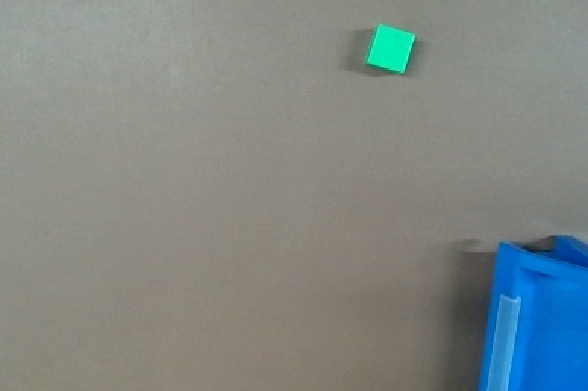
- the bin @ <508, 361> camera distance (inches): 22.6
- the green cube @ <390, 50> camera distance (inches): 21.2
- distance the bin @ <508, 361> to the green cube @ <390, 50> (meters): 0.318
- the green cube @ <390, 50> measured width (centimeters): 3.6
